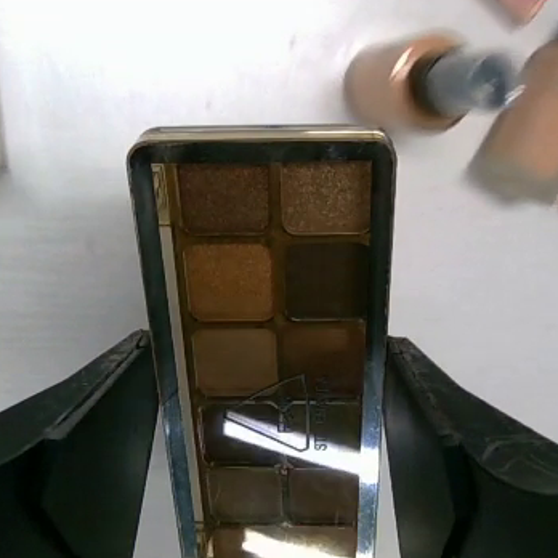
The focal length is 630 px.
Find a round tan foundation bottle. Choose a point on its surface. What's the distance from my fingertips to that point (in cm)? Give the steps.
Where the fingertips would meet: pixel (271, 348), depth ≈ 14.9 cm
Round tan foundation bottle: pixel (422, 82), depth ≈ 22.1 cm
Ahead = object depth − fingertip depth = 22.1 − 14.9 = 7.2 cm
Right of the fingertips ≈ 5.1 cm
Down from the fingertips ≈ -8.5 cm
Straight-line distance = √(ahead² + right² + down²) = √(7.2² + 5.1² + (-8.5)²) = 12.3 cm
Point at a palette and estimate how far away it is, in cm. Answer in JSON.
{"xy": [265, 222], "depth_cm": 12.7}
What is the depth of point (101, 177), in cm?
26.3
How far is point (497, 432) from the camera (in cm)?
8.8
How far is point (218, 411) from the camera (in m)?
0.149
